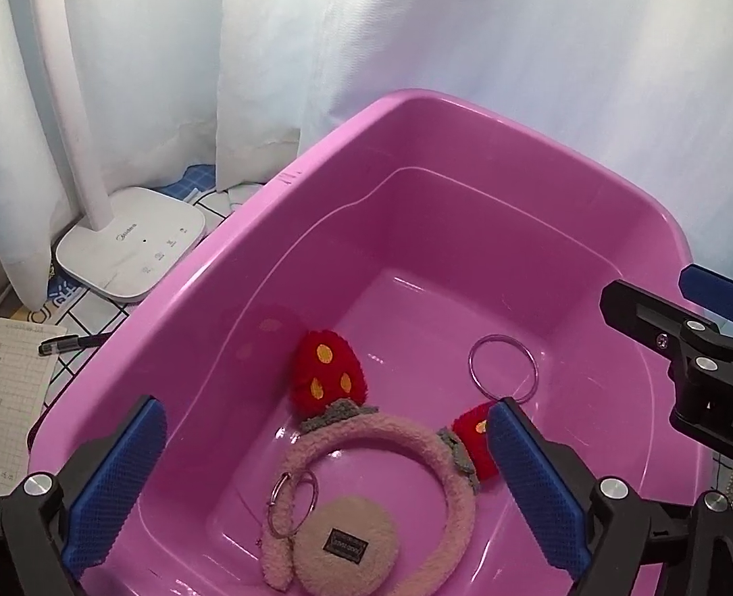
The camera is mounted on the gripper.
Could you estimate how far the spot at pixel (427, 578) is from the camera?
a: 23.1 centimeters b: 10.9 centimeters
a
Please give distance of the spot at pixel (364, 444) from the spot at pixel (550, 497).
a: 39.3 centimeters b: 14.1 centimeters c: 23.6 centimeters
c
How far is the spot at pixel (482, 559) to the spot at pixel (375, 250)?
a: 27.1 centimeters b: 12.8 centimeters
a
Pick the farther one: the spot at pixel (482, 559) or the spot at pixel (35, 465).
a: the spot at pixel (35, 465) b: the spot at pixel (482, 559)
b
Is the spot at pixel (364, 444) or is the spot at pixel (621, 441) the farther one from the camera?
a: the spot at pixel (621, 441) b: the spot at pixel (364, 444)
b
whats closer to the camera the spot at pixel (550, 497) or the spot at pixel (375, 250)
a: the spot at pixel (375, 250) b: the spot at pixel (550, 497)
b
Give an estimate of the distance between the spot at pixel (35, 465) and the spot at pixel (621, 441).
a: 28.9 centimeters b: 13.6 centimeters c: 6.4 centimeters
a
